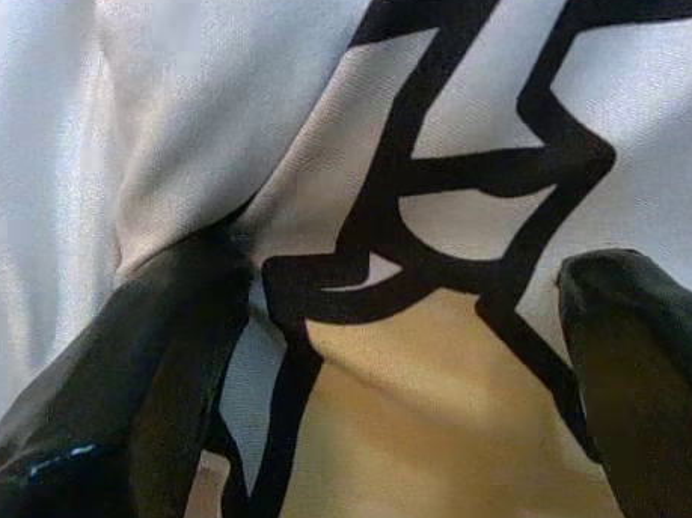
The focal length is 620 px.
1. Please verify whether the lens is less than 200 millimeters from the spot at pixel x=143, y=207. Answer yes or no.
yes
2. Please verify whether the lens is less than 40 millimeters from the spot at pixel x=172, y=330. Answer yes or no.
no
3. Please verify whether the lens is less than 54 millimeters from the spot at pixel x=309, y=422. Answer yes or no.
no
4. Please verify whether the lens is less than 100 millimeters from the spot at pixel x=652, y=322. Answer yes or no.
yes
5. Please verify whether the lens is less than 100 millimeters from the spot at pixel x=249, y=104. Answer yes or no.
yes
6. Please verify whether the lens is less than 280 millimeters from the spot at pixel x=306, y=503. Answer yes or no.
yes
